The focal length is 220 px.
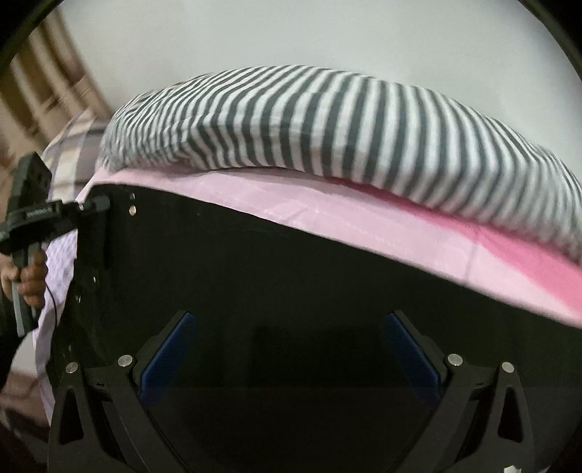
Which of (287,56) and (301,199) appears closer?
(301,199)

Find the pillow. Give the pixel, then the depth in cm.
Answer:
(327, 120), 15.4 cm

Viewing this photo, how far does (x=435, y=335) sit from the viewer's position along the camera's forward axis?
0.417 feet

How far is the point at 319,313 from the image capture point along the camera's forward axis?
155 mm

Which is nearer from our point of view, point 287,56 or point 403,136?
point 403,136

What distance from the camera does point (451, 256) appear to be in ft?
0.504

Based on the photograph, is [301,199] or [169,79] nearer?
[301,199]

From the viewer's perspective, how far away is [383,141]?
0.144m

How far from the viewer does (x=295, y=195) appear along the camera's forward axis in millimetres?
215

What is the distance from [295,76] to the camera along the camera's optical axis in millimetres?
191

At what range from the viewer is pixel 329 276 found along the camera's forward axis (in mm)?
167

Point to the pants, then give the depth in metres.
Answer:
(254, 276), 0.177 metres

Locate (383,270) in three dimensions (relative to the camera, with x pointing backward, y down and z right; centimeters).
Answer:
(-16.0, 1.8, 7.3)

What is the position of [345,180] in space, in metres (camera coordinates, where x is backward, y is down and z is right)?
(-0.206, -0.064, 0.055)

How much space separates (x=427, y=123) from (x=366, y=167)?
68 mm

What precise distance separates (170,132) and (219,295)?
0.196 metres

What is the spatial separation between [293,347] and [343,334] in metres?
0.036

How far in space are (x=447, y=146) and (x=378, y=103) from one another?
0.218ft

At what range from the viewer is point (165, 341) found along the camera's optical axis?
7.8 centimetres
